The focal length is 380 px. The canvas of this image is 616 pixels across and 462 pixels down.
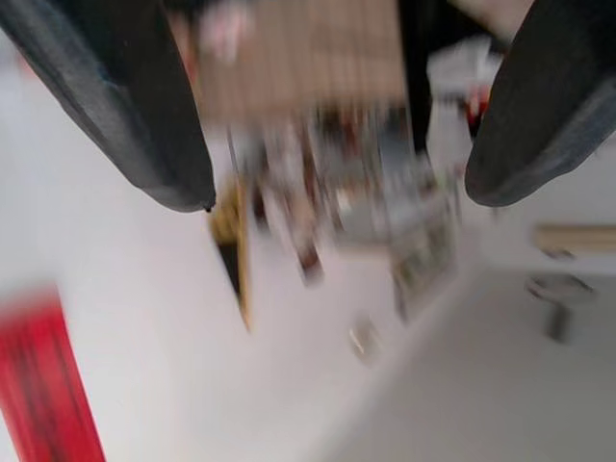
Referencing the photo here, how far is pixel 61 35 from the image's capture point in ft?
0.252

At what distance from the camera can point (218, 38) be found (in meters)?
0.989

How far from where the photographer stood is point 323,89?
1.035 m
